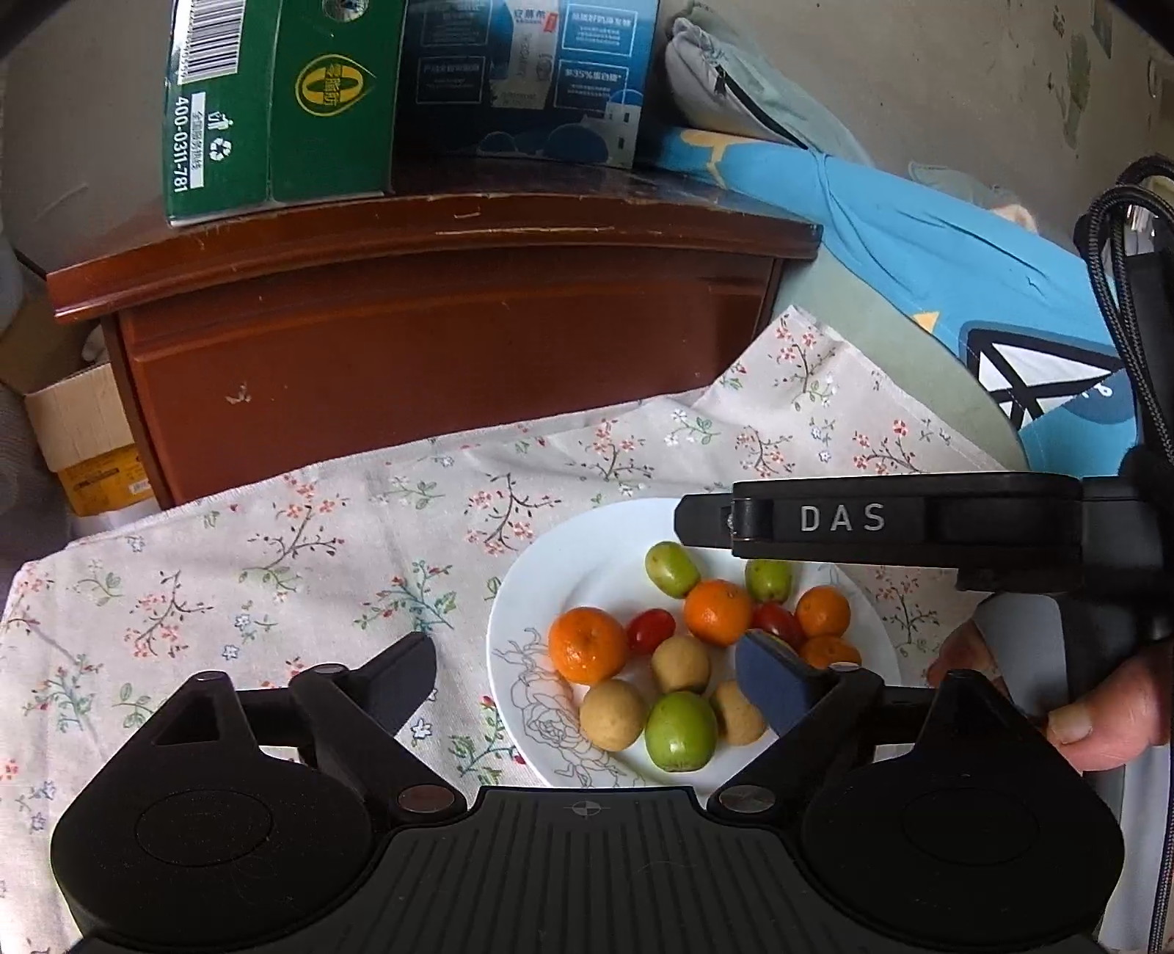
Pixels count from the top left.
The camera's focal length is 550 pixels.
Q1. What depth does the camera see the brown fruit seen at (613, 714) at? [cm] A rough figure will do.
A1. 20 centimetres.

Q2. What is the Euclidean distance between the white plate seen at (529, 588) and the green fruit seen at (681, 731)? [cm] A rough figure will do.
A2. Best guess: 10 centimetres.

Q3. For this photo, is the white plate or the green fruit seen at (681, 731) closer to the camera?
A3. It looks like the green fruit is nearer.

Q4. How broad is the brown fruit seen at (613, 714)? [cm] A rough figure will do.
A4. About 3 centimetres, judging by the image.

